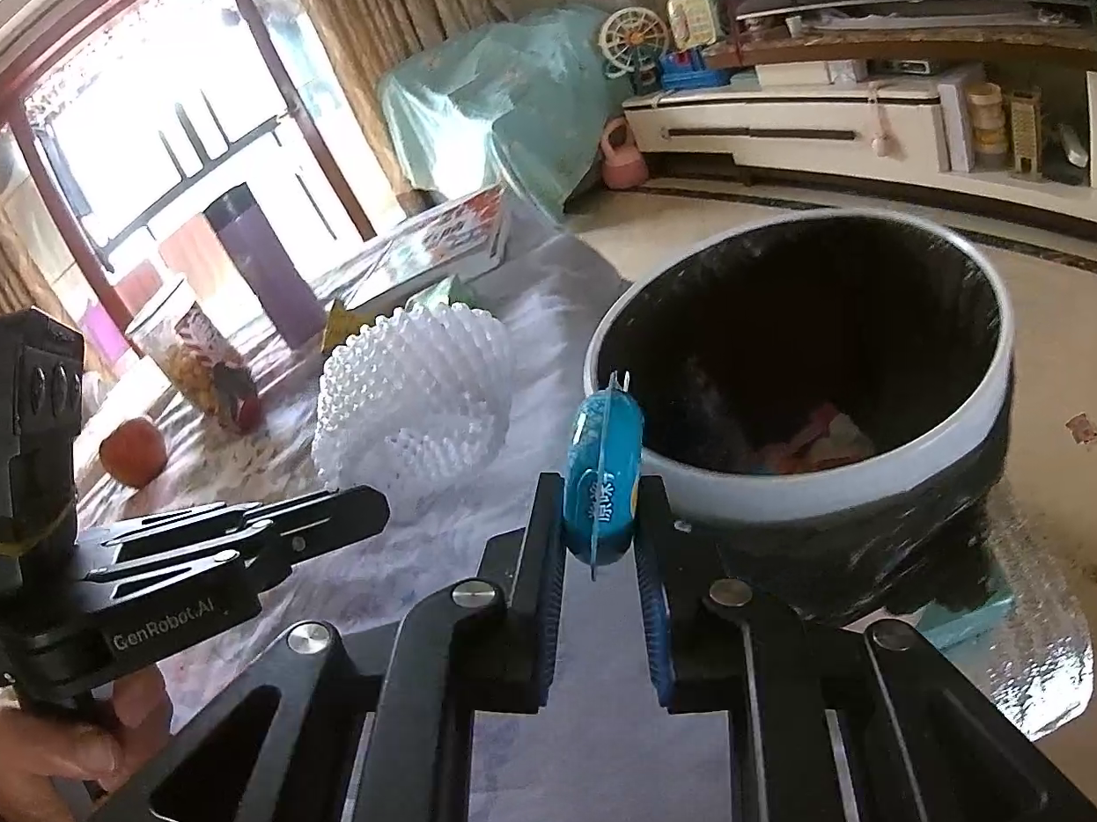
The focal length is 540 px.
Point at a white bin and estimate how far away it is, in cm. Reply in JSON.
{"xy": [801, 503], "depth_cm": 15.3}
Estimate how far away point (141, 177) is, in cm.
215.6
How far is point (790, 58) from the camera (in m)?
1.11
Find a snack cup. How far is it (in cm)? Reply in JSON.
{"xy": [200, 364], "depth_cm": 46.4}
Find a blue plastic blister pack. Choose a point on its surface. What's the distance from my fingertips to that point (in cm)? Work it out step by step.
Where the fingertips would meet: pixel (597, 502), depth ≈ 12.9 cm
Blue plastic blister pack: pixel (605, 476), depth ≈ 10.0 cm
Ahead = object depth − fingertip depth = 10.0 − 12.9 = -2.9 cm
Right of the fingertips ≈ 0.1 cm
Down from the fingertips ≈ -1.3 cm
Total distance = √(ahead² + right² + down²) = √((-2.9)² + 0.1² + (-1.3)²) = 3.2 cm
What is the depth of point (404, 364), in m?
0.16
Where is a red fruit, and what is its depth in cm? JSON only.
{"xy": [132, 449], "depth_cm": 42.0}
